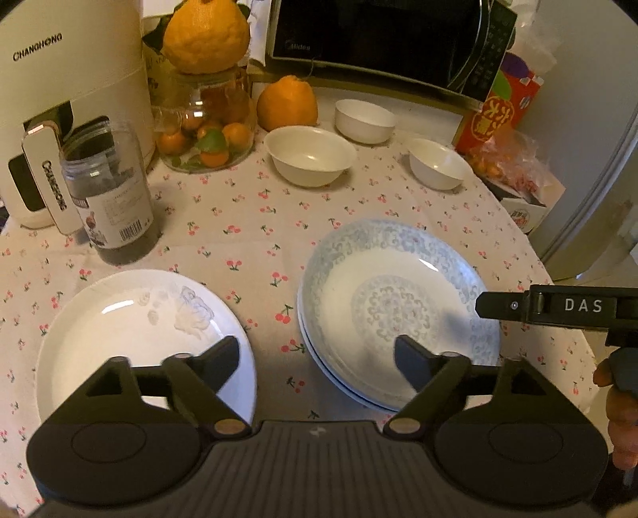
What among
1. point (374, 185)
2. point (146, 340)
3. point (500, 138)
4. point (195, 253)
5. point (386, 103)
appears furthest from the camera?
point (500, 138)

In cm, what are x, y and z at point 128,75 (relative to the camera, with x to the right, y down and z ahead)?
(-19.4, -20.2, 21.1)

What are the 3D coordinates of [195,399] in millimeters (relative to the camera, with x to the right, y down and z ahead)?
(-32, 34, 69)

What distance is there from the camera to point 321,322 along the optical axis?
21.7 centimetres

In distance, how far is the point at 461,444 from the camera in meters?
0.049

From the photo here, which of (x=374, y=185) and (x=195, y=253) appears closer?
(x=195, y=253)

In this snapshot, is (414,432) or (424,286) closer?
(414,432)

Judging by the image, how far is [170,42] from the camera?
20.7 cm

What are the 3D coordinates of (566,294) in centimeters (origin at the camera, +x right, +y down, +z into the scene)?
(13.1, 1.3, 11.4)

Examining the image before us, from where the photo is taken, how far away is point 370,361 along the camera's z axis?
0.686ft

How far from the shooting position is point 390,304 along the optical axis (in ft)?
0.799

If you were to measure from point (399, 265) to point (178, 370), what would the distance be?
0.746ft

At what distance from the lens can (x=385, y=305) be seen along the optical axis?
242 millimetres

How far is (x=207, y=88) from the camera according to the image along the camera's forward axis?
0.275m

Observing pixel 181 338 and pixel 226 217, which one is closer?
pixel 181 338

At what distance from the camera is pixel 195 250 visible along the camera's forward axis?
0.864ft

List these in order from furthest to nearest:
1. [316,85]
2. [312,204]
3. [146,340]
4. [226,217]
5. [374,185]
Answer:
[316,85], [374,185], [312,204], [226,217], [146,340]

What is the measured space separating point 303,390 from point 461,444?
0.165 m

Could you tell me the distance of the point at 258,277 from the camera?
0.256 m

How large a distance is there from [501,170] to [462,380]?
2.599ft

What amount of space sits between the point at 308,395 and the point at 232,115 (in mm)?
336

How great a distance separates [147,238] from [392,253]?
0.763 ft

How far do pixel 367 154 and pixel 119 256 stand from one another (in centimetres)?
37.7
